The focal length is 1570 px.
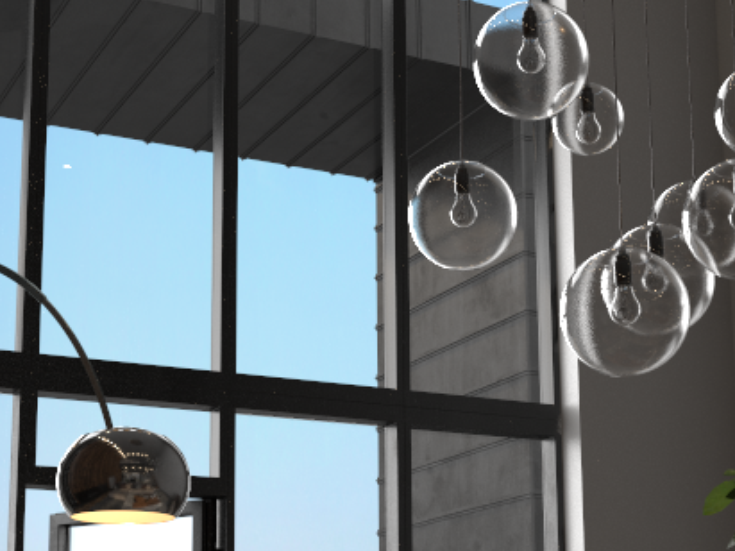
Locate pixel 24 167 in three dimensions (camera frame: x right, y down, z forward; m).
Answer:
(-1.44, -0.44, 6.76)

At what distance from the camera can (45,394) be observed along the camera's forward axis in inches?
257

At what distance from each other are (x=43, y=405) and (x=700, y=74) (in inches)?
153

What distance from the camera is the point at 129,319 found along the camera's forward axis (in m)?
6.82

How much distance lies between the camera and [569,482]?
739 cm

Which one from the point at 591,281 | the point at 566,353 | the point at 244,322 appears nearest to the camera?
the point at 591,281

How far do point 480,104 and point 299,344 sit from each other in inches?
65.2

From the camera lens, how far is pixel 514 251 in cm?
779

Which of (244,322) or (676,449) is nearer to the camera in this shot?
(244,322)

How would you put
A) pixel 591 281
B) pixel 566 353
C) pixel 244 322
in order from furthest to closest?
pixel 566 353, pixel 244 322, pixel 591 281

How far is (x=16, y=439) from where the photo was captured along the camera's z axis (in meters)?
6.39

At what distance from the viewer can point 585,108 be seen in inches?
141

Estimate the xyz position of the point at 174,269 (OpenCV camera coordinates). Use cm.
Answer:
(-84, -2, 697)

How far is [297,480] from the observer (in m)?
6.96

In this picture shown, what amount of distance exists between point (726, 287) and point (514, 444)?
145 centimetres

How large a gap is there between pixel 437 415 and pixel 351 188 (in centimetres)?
115

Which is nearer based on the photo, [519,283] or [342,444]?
[342,444]

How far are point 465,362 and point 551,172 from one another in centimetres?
110

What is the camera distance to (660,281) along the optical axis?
2777 mm

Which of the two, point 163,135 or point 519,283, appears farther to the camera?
point 519,283

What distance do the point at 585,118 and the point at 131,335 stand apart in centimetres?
361

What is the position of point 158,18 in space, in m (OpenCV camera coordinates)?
(-0.94, -1.14, 7.26)

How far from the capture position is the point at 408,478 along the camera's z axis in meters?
7.09
